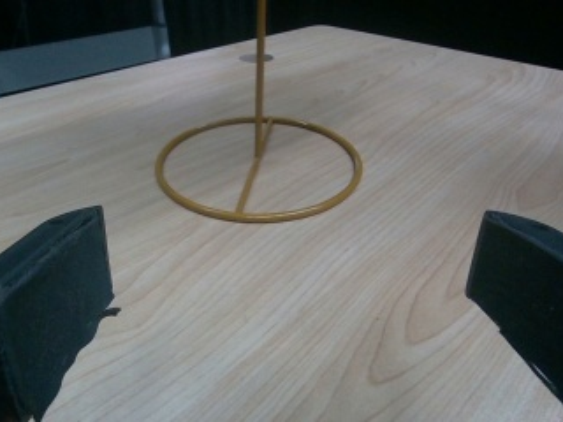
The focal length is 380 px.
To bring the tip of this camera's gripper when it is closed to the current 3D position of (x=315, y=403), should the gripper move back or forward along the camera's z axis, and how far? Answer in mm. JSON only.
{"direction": "forward", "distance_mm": 38}

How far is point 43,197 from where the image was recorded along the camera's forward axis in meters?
0.258

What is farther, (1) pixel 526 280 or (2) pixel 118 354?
(2) pixel 118 354

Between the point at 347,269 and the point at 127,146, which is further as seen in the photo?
the point at 127,146

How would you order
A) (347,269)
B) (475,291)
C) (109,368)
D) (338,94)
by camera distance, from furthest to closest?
(338,94), (347,269), (109,368), (475,291)

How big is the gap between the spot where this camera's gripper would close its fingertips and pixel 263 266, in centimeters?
10.3

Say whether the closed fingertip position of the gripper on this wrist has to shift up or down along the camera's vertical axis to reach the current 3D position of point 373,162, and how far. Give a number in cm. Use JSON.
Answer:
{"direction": "up", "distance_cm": 4.6}

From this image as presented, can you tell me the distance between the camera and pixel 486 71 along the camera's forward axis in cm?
51.7

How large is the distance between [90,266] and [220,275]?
130 mm

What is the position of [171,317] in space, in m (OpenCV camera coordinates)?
(-0.054, 0.052, 0.182)

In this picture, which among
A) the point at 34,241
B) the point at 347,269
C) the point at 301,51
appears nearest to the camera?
the point at 34,241

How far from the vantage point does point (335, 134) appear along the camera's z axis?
0.340 m

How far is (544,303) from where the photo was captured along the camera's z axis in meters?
0.075

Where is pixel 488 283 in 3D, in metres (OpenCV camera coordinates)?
(0.046, 0.017, 0.090)

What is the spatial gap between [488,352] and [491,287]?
10.8 centimetres

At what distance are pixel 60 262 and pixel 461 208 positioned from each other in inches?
9.99

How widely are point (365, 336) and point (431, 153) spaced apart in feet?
0.658

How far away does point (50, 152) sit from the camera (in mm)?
311

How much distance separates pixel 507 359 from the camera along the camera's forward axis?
173mm

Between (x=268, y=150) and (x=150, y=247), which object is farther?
(x=268, y=150)

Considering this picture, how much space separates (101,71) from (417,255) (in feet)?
5.959

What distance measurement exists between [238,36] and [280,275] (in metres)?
2.486

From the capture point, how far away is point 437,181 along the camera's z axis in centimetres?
29.1

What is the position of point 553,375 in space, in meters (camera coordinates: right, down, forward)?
(0.050, 0.030, 0.074)

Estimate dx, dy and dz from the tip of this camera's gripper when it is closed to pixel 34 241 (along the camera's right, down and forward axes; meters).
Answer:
(-0.048, -0.002, -0.045)

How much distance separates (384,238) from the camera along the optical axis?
23.6 cm

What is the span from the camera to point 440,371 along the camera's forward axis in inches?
6.55
